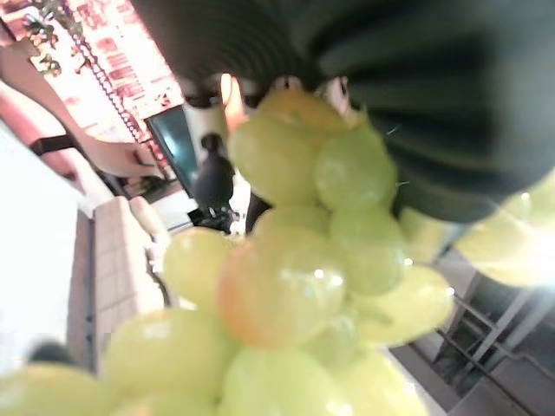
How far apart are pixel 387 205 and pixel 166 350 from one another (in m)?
0.06

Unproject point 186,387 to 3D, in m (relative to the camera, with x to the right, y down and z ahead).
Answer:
(-0.022, 0.037, 0.061)

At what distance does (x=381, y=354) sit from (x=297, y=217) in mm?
49

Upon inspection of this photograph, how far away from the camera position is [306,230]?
6.8 centimetres

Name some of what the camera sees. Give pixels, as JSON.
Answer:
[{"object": "grapes", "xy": [277, 286]}]

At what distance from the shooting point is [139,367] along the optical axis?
0.205 feet

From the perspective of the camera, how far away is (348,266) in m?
0.07

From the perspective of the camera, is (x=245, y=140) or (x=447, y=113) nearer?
(x=447, y=113)

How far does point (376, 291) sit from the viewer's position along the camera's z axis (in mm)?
70

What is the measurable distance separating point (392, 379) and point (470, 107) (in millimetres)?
68

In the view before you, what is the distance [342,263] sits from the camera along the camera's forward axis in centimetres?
6.7

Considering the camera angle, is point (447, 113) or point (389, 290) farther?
point (389, 290)

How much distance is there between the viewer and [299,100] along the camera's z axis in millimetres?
79

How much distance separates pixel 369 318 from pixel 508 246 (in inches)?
1.90

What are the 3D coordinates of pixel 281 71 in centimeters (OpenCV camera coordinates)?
(-0.1, -4.1, 7.2)

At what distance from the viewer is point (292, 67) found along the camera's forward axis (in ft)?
0.23

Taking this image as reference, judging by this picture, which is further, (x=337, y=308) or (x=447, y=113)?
(x=337, y=308)

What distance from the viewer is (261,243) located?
6.4cm
